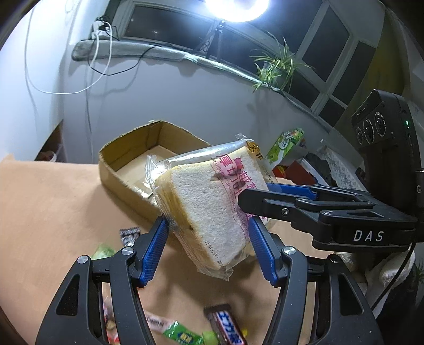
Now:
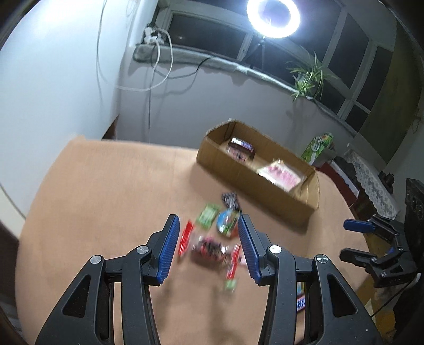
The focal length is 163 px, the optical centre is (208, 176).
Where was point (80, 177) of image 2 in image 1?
[0, 207]
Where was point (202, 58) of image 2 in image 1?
[144, 48]
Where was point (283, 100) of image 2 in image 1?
[243, 92]
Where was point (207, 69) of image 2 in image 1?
[149, 61]
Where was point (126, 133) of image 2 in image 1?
[72, 139]
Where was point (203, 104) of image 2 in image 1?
[147, 101]
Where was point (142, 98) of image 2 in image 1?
[83, 99]
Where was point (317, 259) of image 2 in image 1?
on the gripper
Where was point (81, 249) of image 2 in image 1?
out of view
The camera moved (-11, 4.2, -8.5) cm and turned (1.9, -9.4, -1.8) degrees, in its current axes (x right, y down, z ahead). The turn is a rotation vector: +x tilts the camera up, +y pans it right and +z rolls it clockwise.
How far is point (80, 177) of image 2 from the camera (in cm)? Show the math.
Same point in image 1: (0, 207)
Lens distortion: too large to triangulate
Depth ≈ 21.9 cm
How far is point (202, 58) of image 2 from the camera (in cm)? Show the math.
Same point in image 1: (144, 48)
Lens distortion: too large to triangulate
Depth ≈ 52.3 cm
